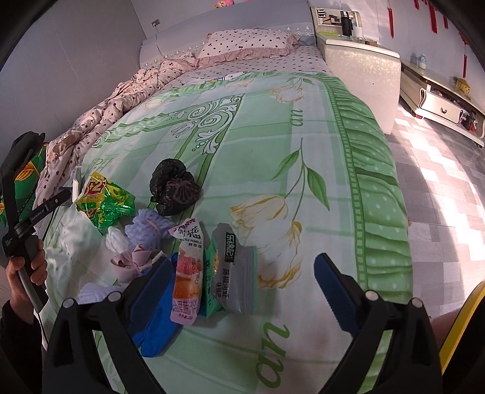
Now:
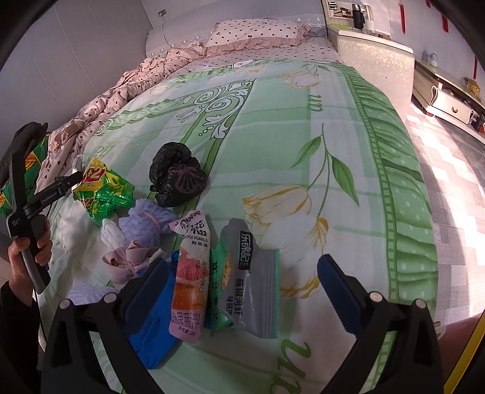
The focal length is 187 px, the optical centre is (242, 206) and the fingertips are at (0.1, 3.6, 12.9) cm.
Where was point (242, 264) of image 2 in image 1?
[228, 258]
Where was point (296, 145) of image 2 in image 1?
[277, 158]
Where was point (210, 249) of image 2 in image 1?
[204, 250]
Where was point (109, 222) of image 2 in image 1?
[115, 229]
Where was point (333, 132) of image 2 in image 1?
[311, 145]
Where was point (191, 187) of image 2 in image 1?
[186, 198]
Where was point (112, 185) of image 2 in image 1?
[114, 196]
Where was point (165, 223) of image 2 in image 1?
[165, 229]
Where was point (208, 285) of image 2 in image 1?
[202, 278]
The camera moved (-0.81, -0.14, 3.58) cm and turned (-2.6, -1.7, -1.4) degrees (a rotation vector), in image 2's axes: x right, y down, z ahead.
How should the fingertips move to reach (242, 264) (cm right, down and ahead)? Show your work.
In image 1: (228, 258)
Lens distortion: too large to triangulate
Depth ≈ 11.0 cm
Right of the camera = (x − centre x) × depth / focal length = (242 − 242) × 11.0 / 187 = 0.0 cm
Down from the camera = (y − centre y) × depth / focal length = (264 − 206) × 11.0 / 187 = 3.4 cm
From the fingertips = (right, down, depth) − fingertips = (0.0, 3.4, 11.0) − (0.1, 3.6, 12.9) = (-0.1, -0.2, -1.9) cm
Between the fingers? yes
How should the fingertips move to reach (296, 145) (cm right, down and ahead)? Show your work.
In image 1: (277, 158)
Lens distortion: too large to triangulate
Depth ≈ 21.8 cm
Right of the camera ≈ 6.8 cm
Down from the camera ≈ -7.7 cm
From the fingertips = (right, down, depth) − fingertips = (6.8, -7.7, 21.8) − (0.1, 3.6, 12.9) = (6.7, -11.3, 8.9) cm
Between the fingers? no
